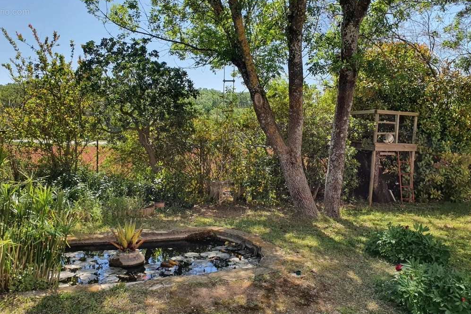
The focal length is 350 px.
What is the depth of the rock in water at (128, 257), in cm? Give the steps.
Opposite edges: (109, 261), (144, 257)
Real size ~ 39.0 cm
Size in pixels = sqrt((144 - 109)**2 + (261 - 257)**2) = 35 px
Depth = focal length * real size / size in pixels = 350 * 39.0 / 35 = 390.0 cm
